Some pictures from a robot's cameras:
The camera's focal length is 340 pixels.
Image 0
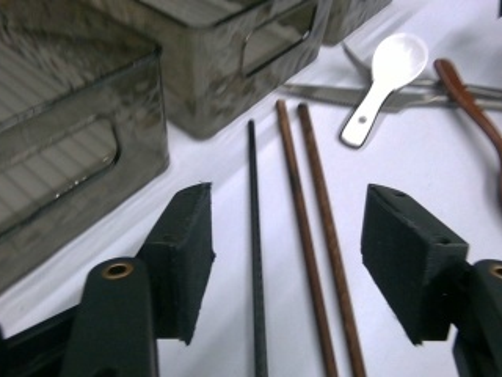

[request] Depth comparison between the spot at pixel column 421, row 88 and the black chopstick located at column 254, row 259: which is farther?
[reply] For the spot at pixel column 421, row 88 versus the black chopstick located at column 254, row 259, the deeper object is the spot at pixel column 421, row 88.
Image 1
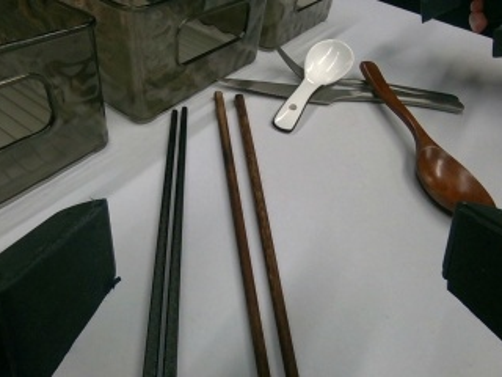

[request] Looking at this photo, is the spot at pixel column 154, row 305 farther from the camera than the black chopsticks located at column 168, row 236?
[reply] nope
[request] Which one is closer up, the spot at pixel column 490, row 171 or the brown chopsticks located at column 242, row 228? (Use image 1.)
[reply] From the camera's viewpoint, the closer of the spot at pixel column 490, row 171 and the brown chopsticks located at column 242, row 228 is the brown chopsticks located at column 242, row 228.
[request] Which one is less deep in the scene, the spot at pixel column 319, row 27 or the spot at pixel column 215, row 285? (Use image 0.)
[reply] Of the spot at pixel column 319, row 27 and the spot at pixel column 215, row 285, the lower depth value goes to the spot at pixel column 215, row 285.
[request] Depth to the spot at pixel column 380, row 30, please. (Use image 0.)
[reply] The range from the camera to the spot at pixel column 380, row 30 is 0.340 meters.
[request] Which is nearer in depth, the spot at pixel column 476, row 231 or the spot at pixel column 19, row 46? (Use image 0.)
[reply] In the depth comparison of the spot at pixel column 476, row 231 and the spot at pixel column 19, row 46, the closer one is the spot at pixel column 476, row 231.
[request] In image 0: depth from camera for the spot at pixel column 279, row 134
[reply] The scene depth at the spot at pixel column 279, row 134 is 0.237 meters.
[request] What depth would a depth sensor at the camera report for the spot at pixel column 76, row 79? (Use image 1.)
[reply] The range from the camera to the spot at pixel column 76, row 79 is 0.171 meters.
